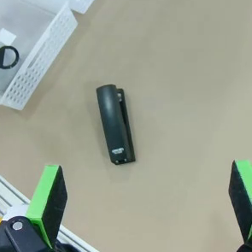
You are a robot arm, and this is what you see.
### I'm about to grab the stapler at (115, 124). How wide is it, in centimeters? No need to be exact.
Measured across, the stapler at (115, 124) comes to 4 centimeters.

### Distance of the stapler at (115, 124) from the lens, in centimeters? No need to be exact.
In this image, the depth of the stapler at (115, 124) is roughly 44 centimeters.

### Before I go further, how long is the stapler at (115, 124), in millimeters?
Along its longest axis, the stapler at (115, 124) measures 115 millimeters.

